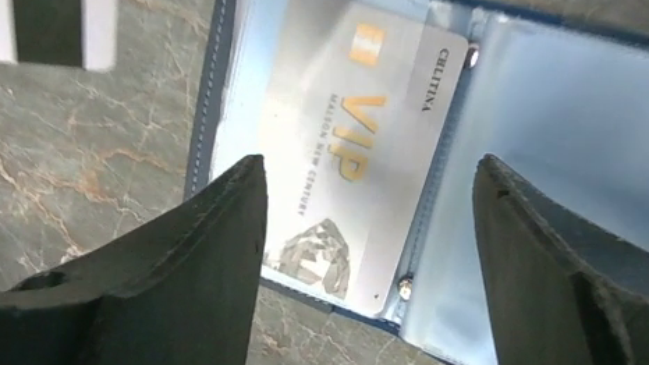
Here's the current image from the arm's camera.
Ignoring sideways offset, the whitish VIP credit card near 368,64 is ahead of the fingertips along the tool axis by 33 mm.
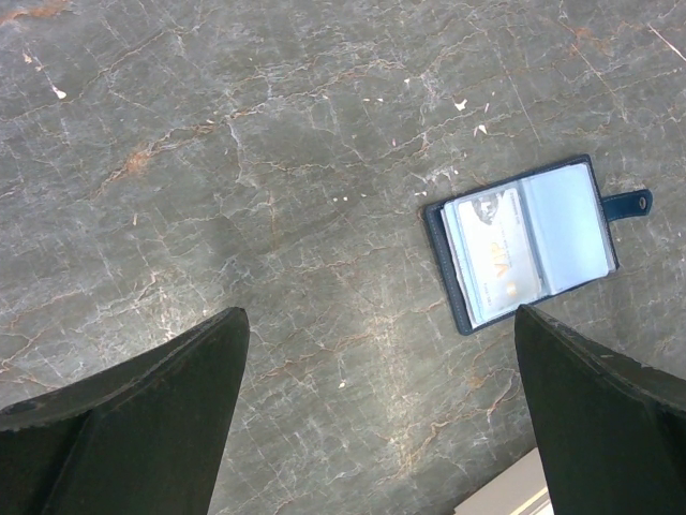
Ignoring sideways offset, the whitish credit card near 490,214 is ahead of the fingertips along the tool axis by 169 mm.
